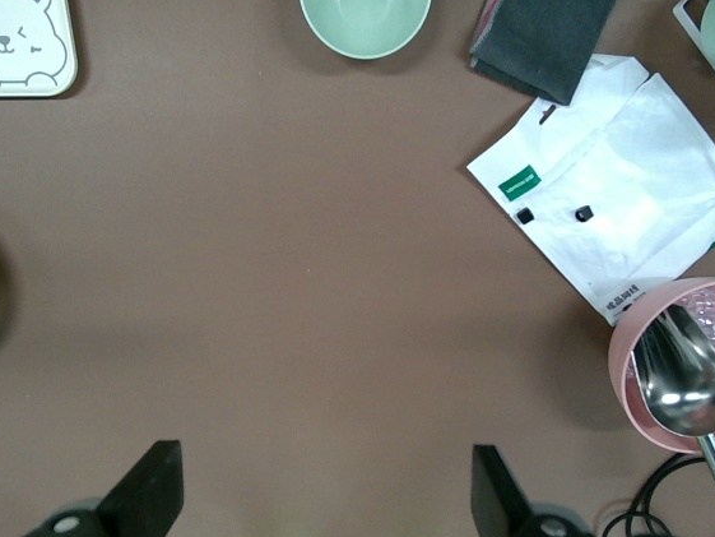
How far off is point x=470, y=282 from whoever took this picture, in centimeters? Looks like 56.8 centimeters.
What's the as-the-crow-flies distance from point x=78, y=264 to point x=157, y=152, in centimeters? Straight line: 15.9 centimeters.
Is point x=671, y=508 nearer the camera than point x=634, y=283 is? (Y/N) N
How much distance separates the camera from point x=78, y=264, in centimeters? The camera is 55.4 centimeters from point x=78, y=264.
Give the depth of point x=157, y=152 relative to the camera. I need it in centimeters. Roughly 52.5 centimeters.
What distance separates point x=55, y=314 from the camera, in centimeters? 56.8 centimeters from the camera.
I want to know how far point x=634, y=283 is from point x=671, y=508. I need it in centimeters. Best guess: 33.9 centimeters.
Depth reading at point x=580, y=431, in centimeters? Maybe 62.1 centimeters.
